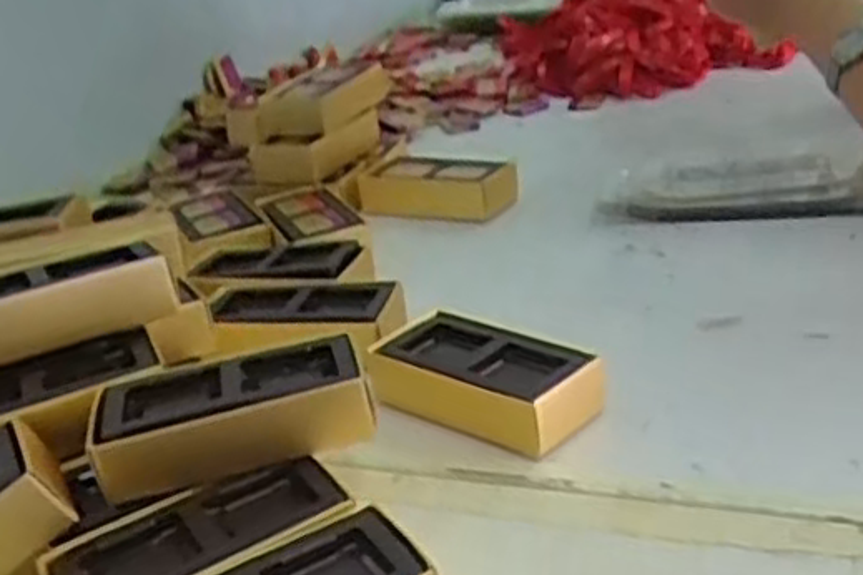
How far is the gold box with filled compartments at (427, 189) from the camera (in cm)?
84.3
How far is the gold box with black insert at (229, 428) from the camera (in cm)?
46.6
